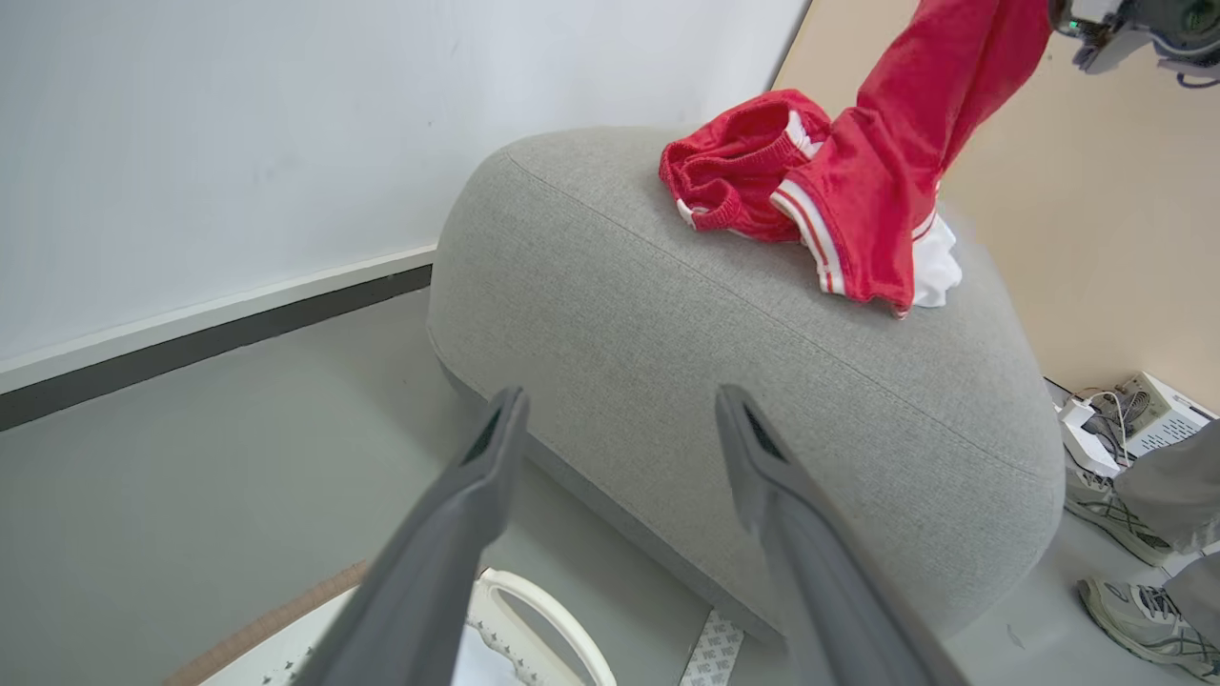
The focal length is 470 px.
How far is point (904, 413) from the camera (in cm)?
30.5
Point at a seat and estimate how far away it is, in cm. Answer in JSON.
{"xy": [667, 325], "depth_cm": 34.4}
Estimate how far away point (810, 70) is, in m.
1.29
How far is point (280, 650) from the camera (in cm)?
25.1
